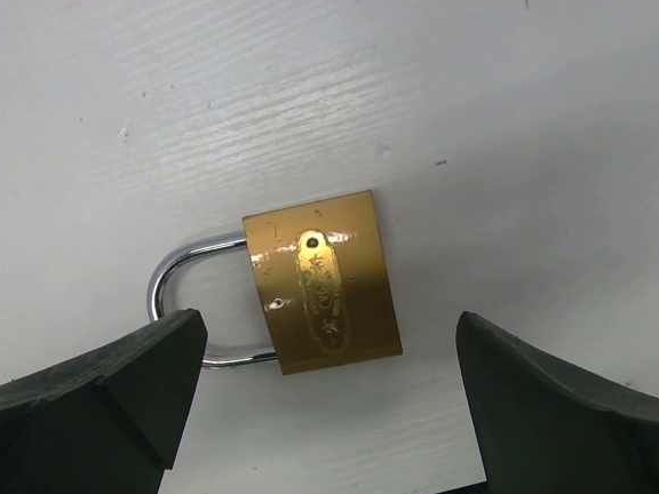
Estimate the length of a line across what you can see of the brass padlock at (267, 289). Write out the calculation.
True span ≈ 6.5 cm
Endpoints: (253, 215), (284, 373)
Span in pixels = √((284 - 253)² + (373 - 215)²) = 161 px
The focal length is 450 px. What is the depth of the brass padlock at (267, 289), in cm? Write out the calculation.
Distance = focal length × true span / span in pixels = 450 × 6.5 / 161 = 18.2 cm
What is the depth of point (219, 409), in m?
0.204
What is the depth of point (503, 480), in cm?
10.3
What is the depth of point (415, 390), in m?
0.196
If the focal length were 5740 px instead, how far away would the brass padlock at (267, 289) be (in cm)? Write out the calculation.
Distance = focal length × true span / span in pixels = 5740 × 6.5 / 161 = 231.7 cm
